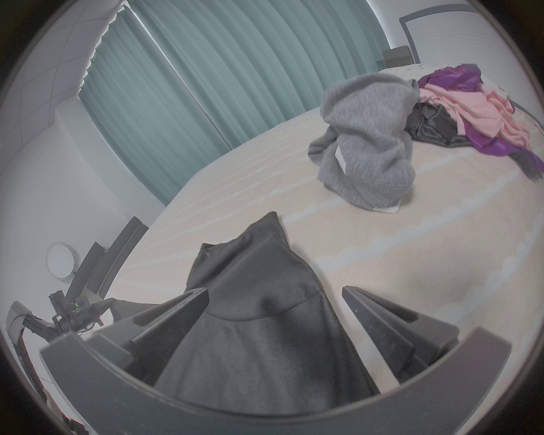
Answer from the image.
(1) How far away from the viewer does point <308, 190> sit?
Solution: 213mm
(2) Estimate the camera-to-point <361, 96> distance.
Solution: 133mm
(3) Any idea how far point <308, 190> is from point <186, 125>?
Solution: 1651mm
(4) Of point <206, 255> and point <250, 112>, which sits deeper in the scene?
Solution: point <250, 112>
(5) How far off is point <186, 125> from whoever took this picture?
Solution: 1228mm
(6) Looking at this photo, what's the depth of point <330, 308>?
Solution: 87mm
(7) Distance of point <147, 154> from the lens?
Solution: 1509mm
